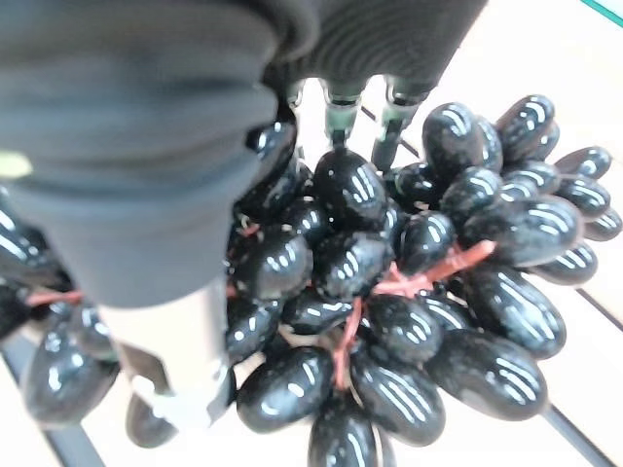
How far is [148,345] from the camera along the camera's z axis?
2.60 inches

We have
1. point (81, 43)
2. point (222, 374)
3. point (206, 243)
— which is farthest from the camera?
point (222, 374)

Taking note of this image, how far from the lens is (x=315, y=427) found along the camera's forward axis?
0.098m

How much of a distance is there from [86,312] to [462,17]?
12.0cm

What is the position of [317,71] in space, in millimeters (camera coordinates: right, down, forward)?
(5, -47, 81)

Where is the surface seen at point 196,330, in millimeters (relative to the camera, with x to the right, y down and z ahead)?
(-22, 18, 68)

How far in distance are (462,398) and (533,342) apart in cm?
2.7

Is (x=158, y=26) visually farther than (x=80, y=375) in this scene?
No

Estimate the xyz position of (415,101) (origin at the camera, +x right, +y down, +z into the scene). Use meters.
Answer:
(0.039, -0.049, 0.103)

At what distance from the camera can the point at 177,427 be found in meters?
0.085

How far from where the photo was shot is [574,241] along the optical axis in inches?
3.59

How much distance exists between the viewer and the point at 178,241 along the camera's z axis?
5.5 cm

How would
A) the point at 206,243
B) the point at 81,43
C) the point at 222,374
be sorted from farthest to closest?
the point at 222,374, the point at 206,243, the point at 81,43

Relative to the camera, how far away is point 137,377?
71mm

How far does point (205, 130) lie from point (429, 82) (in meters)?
0.080

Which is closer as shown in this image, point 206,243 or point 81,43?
point 81,43

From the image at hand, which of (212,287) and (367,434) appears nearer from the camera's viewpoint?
(212,287)

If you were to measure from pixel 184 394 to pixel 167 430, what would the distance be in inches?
1.01

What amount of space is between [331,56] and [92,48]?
0.054 meters

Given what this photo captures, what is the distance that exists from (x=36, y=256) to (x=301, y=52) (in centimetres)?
8.9

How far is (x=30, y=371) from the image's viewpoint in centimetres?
8.9

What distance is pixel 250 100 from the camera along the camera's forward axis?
0.053 metres

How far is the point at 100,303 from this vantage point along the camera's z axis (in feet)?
0.197
